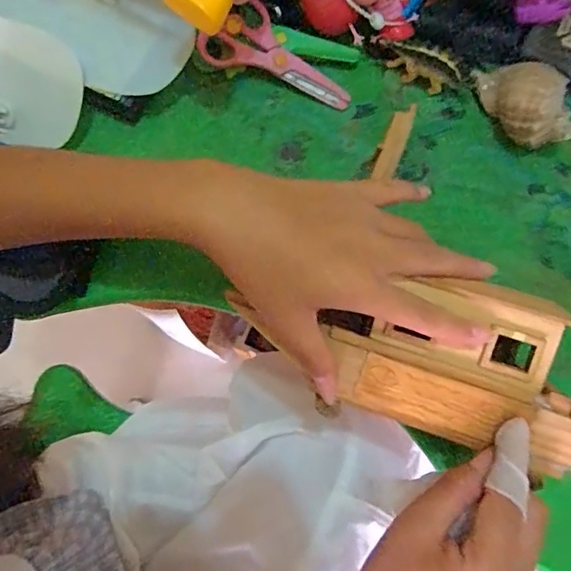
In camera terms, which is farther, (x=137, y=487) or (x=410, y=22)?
(x=137, y=487)

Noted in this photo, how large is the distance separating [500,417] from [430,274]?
0.084 metres

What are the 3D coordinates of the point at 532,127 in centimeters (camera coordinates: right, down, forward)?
(17.3, -11.2, 35.7)

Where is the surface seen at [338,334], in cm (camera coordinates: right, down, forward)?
(2.9, 2.6, 28.6)

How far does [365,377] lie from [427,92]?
240mm

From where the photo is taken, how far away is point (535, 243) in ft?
1.242

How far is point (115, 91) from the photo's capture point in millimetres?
354

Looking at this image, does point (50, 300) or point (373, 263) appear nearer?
point (373, 263)

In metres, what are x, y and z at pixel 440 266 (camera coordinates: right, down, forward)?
(0.084, -0.011, 0.281)

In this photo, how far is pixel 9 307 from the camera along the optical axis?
1.075 ft

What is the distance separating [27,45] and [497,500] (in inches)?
16.70

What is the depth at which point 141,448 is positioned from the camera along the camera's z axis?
483 mm

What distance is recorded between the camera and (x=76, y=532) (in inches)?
15.50

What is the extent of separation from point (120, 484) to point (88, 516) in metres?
0.046

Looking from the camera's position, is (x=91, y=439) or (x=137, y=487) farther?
(x=91, y=439)

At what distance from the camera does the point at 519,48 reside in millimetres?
386

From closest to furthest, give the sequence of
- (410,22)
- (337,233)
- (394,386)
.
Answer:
(337,233), (394,386), (410,22)

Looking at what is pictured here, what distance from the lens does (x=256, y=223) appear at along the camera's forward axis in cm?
23.9

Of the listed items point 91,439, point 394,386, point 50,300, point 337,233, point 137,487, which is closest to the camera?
point 337,233

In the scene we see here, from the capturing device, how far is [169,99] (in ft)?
1.226

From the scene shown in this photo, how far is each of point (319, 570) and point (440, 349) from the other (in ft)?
0.617

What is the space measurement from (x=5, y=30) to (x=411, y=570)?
438 millimetres

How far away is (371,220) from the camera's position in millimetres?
270
